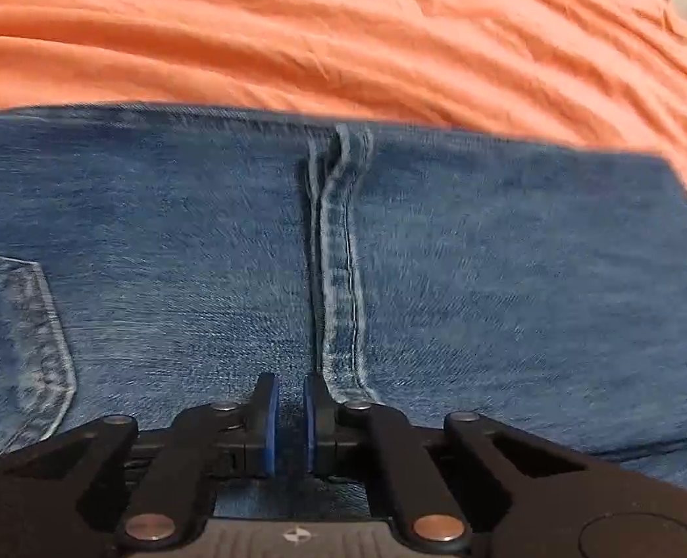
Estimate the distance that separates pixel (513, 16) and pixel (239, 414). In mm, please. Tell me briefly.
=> Straight line: 518 mm.
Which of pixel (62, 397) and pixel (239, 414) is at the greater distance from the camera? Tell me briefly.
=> My answer is pixel (62, 397).
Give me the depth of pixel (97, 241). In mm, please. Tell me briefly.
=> It's 180 mm away.
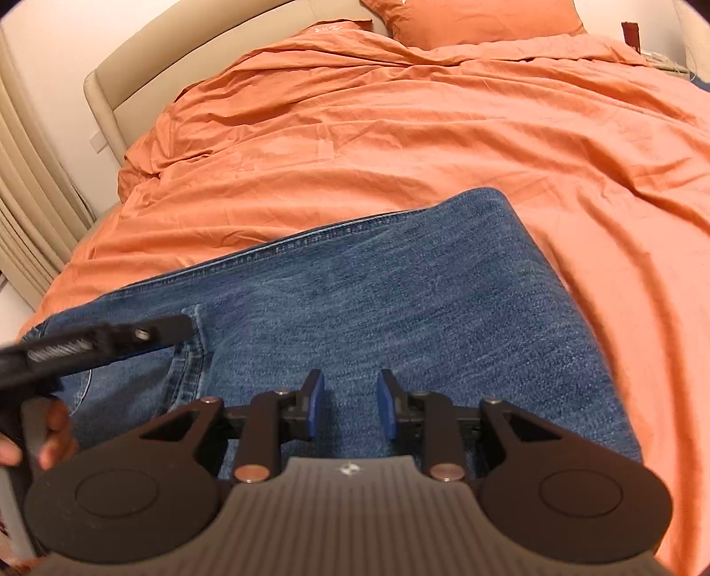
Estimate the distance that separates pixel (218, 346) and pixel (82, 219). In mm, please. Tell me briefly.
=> Straight line: 1803 mm.
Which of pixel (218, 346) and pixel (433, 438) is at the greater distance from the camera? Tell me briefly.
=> My answer is pixel (218, 346).
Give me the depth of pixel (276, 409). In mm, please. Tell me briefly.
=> It's 89 mm away.
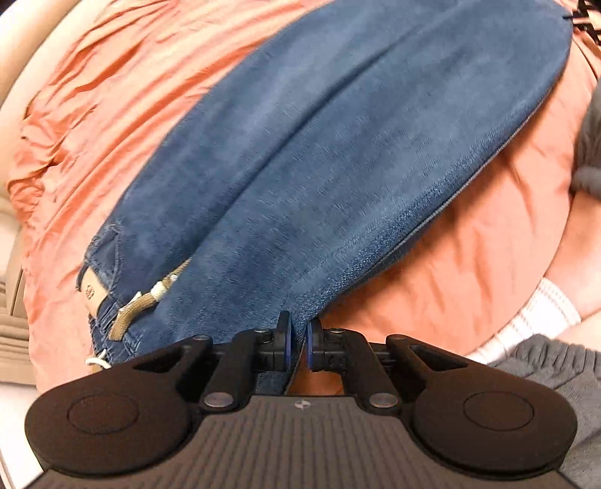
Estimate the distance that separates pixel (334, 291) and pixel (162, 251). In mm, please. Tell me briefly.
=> Straight line: 139 mm.
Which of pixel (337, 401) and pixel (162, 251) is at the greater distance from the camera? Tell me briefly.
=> My answer is pixel (162, 251).
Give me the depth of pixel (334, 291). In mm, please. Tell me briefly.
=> It's 138 mm away.
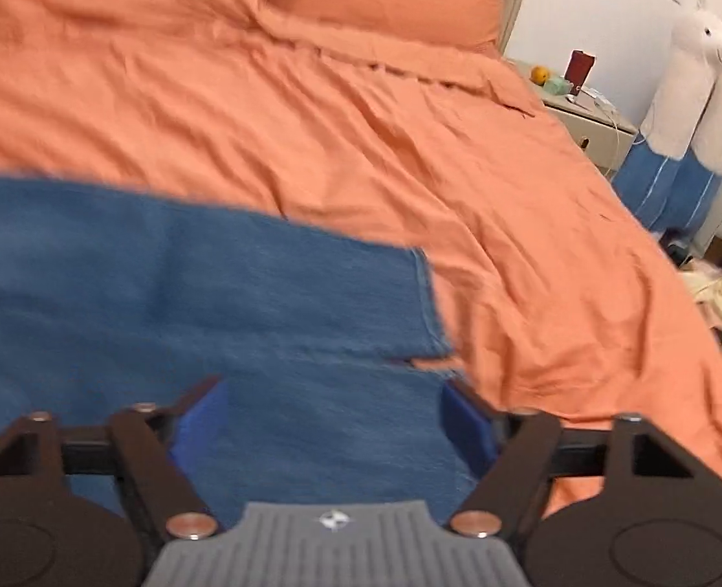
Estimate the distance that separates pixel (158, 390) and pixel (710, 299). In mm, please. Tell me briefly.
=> Straight line: 1307 mm.
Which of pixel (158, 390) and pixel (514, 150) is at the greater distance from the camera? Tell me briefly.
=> My answer is pixel (514, 150).
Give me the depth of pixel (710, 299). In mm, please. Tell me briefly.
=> It's 1058 mm away.
